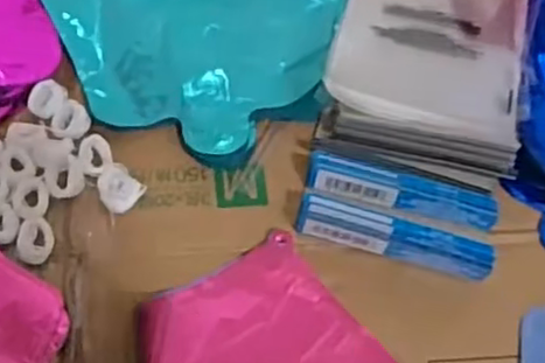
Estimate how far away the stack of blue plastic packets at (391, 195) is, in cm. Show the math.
Endpoints: (308, 165), (498, 217)
Actual size ≈ 12.1 cm
Size in the image = √((498 - 308)² + (217 - 165)²) = 197 px
Focal length ≈ 780 px
Depth = focal length × actual size / size in the image = 780 × 12.1 / 197 = 47.9 cm
